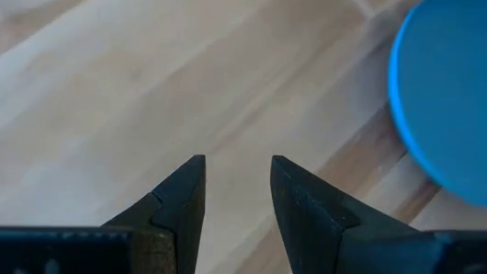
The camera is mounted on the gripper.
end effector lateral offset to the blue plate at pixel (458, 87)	right 212 millimetres
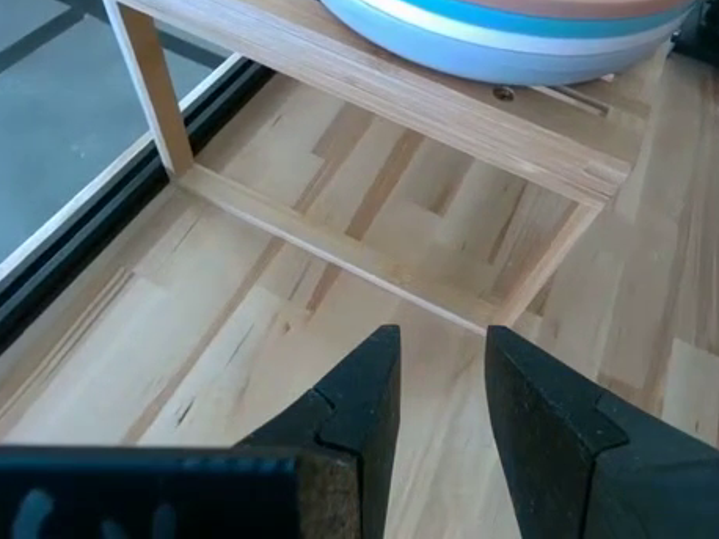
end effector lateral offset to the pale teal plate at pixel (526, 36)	right 31 millimetres
